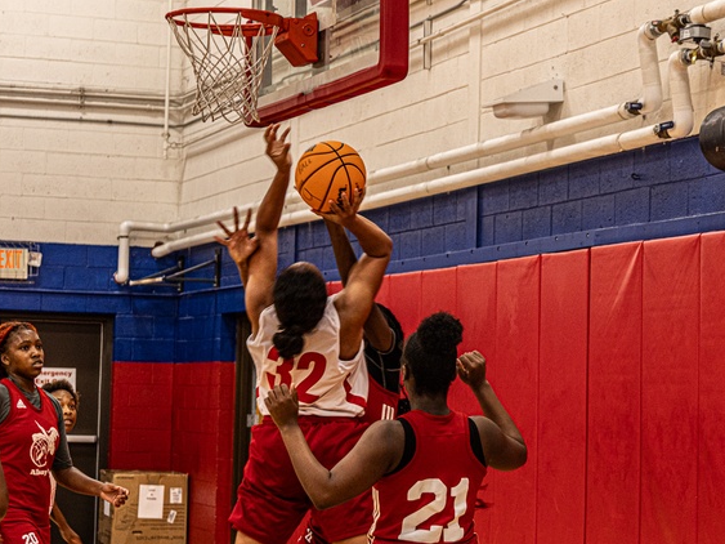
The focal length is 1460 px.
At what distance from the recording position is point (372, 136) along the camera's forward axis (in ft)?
34.2

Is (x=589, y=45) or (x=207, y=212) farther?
(x=207, y=212)

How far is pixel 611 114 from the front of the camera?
295 inches

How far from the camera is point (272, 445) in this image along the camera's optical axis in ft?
16.9

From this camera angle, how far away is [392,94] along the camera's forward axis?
33.5ft

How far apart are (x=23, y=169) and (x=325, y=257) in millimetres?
3839

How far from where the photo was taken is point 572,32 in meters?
8.21

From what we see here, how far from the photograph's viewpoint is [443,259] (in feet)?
30.2

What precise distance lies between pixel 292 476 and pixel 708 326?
252 cm

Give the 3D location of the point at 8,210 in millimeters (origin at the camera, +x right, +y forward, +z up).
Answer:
(-3269, 13338, 565)

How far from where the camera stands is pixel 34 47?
1352 cm

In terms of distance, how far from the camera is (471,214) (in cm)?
898

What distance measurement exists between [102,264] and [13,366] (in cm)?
736

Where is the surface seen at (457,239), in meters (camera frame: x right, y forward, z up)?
(0.59, 9.15, 0.20)

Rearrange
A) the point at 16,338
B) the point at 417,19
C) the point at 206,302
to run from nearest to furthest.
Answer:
1. the point at 16,338
2. the point at 417,19
3. the point at 206,302

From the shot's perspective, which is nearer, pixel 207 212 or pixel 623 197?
pixel 623 197

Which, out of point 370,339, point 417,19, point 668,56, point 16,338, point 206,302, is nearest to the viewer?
point 370,339

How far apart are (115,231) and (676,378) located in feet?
25.3

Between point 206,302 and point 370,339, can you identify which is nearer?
point 370,339

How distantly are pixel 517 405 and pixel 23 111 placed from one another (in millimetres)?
6900

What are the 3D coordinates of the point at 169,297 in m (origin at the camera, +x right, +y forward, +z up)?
(-1.84, 13.84, -0.24)

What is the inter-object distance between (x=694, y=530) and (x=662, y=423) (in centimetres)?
55

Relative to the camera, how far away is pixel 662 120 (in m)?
7.34
